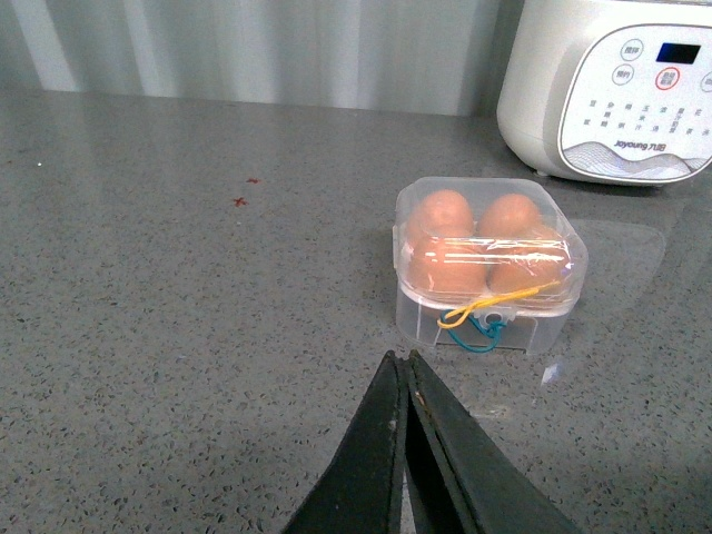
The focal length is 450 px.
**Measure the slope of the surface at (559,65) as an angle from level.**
85°

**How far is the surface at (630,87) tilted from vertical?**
2°

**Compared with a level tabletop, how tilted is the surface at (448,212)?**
24°

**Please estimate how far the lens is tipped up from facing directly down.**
57°

